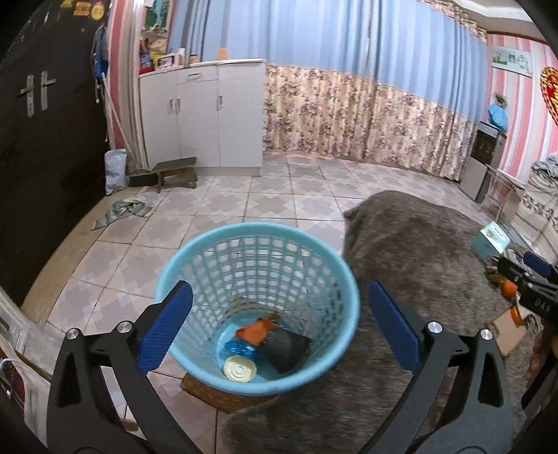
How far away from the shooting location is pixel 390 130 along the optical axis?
203.6 centimetres

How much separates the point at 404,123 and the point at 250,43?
72.33 inches

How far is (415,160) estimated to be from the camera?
222.3cm

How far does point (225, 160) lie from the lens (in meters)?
1.617

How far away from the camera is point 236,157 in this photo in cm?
161.5

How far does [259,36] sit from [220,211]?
5.456ft

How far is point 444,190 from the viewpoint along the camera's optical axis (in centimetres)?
196.5

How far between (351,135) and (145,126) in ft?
6.505

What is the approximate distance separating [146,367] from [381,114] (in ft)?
8.256

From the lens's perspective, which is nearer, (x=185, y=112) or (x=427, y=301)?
(x=427, y=301)

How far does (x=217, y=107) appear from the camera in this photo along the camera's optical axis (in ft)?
4.443

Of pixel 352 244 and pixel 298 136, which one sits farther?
pixel 298 136

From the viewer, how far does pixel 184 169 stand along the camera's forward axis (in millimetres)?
1469

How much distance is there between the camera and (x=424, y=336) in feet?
0.192

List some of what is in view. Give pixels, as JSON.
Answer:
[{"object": "round light-blue plastic mesh basket", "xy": [256, 311]}]

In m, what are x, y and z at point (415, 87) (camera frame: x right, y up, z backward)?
(1.530, 1.501, -1.677)

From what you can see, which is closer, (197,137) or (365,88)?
(197,137)

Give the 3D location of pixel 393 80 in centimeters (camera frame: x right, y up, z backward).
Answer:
(121.6, 150.3, -167.4)
